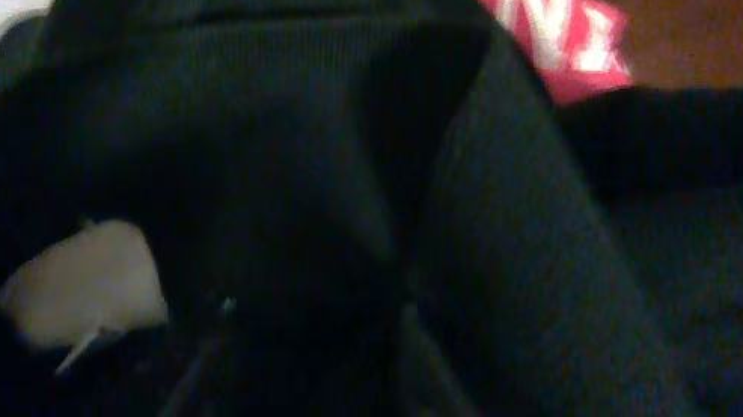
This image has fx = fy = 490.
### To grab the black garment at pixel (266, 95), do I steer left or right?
left

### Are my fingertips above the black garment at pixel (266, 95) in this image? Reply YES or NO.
NO

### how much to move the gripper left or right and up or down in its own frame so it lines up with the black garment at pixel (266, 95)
left: 0.011 m, up: 0.036 m

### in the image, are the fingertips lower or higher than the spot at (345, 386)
higher

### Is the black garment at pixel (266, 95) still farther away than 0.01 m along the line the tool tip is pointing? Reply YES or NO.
YES

